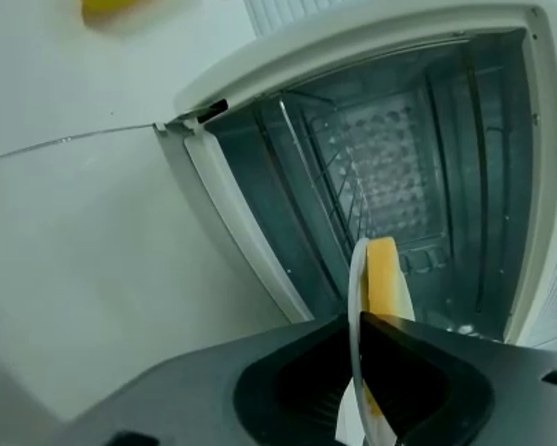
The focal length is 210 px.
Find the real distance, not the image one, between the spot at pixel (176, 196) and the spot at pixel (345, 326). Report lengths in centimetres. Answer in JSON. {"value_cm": 13.1}
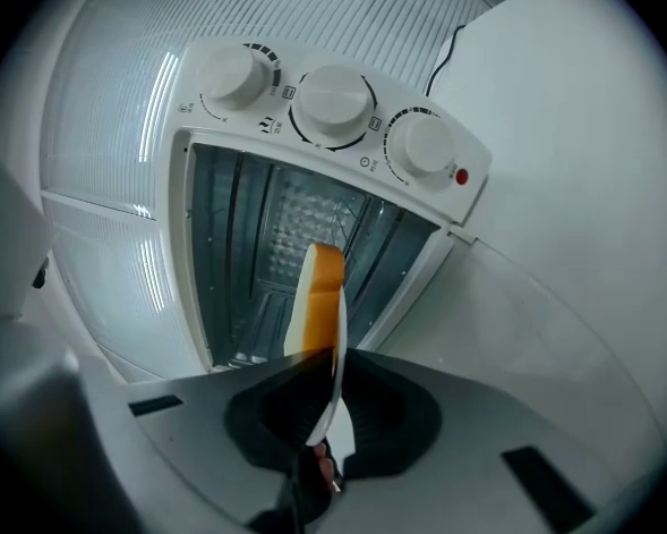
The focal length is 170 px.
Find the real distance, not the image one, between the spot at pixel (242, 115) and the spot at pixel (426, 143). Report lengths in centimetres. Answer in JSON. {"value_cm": 11.7}
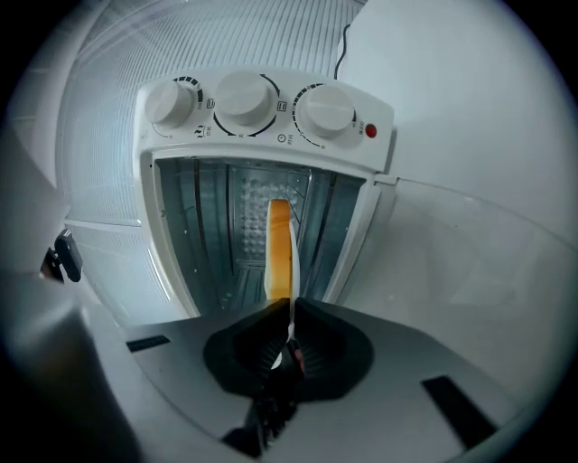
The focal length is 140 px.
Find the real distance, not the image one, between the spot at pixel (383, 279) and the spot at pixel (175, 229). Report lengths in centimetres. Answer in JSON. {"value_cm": 23.9}
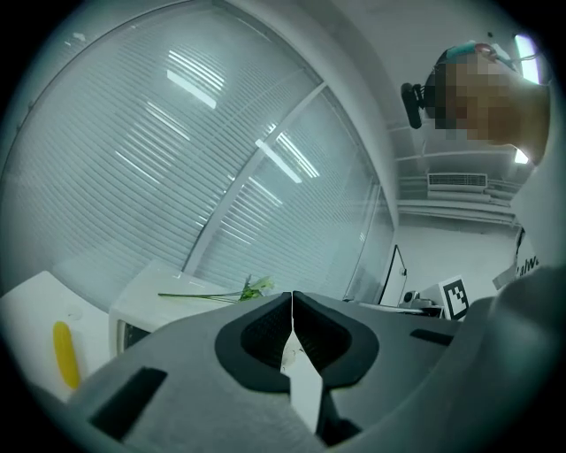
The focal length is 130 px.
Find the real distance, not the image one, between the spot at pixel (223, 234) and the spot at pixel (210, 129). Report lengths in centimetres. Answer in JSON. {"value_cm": 34.7}
